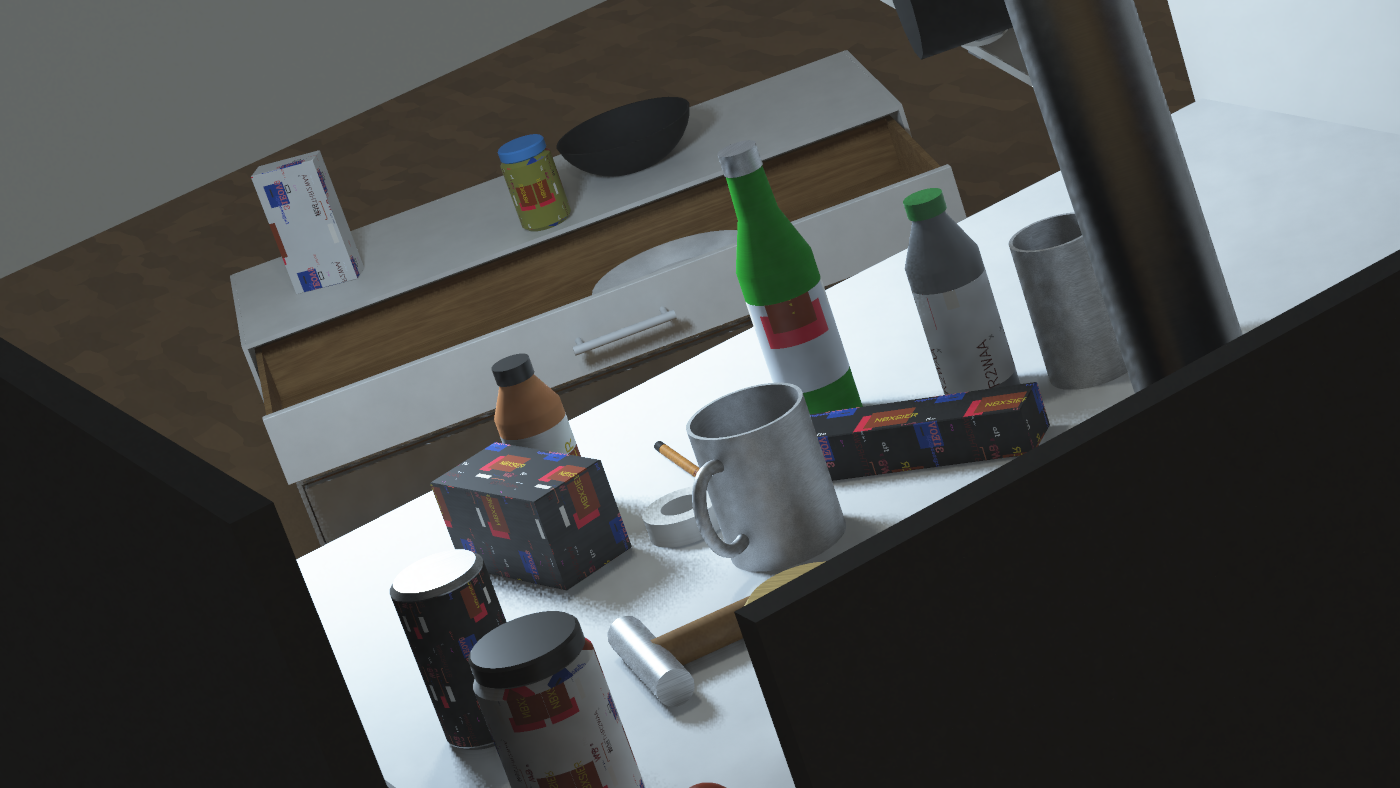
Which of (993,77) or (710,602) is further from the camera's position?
(993,77)

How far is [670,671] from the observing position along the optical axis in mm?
2201

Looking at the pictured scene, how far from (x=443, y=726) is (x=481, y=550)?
0.274 metres

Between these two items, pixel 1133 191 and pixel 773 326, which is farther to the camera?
pixel 773 326

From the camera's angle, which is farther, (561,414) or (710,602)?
(561,414)

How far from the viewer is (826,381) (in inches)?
99.73

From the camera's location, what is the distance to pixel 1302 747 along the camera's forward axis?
1626 mm

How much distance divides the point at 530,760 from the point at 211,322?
3946 mm

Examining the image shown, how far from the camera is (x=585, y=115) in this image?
6353 millimetres

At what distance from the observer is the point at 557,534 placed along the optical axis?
2428 mm

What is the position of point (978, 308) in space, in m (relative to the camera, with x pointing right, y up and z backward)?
(0.206, 0.063, -2.476)

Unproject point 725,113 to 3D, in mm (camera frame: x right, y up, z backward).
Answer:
(33, 365, -4360)

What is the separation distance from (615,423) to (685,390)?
6.5 centimetres

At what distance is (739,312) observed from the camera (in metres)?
3.918

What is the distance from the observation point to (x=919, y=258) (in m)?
2.467

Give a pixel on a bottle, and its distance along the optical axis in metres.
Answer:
[785,290], 2.504 metres

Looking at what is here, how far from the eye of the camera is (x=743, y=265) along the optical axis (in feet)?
8.238

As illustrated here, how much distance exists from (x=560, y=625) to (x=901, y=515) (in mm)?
397
